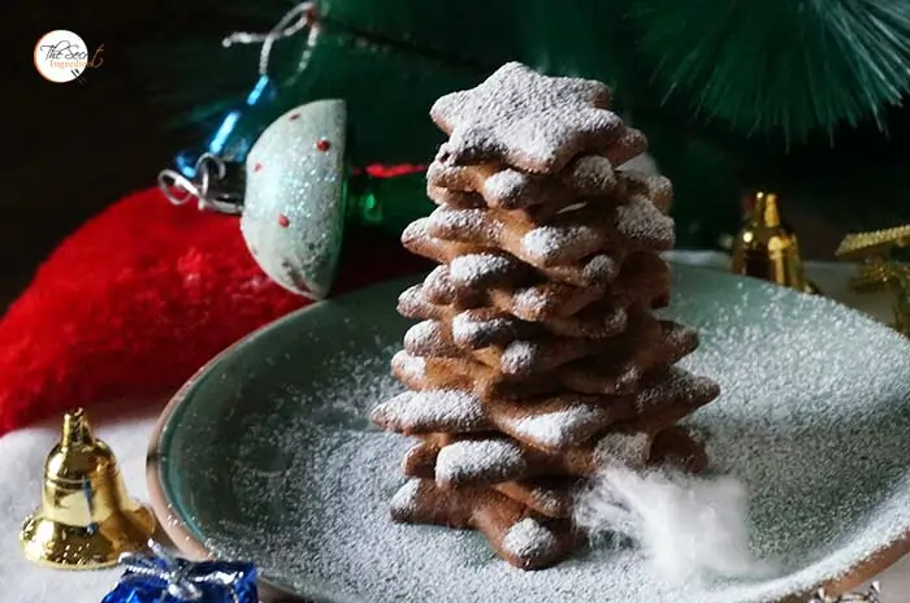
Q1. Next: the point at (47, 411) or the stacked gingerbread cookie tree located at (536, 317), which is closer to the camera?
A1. stacked gingerbread cookie tree located at (536, 317)

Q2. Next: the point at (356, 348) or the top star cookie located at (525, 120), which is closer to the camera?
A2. top star cookie located at (525, 120)

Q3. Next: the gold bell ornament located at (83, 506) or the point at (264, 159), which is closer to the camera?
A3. gold bell ornament located at (83, 506)

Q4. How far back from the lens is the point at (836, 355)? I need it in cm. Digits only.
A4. 53.8

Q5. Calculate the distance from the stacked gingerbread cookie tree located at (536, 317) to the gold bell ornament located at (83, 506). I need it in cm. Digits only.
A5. 13.2

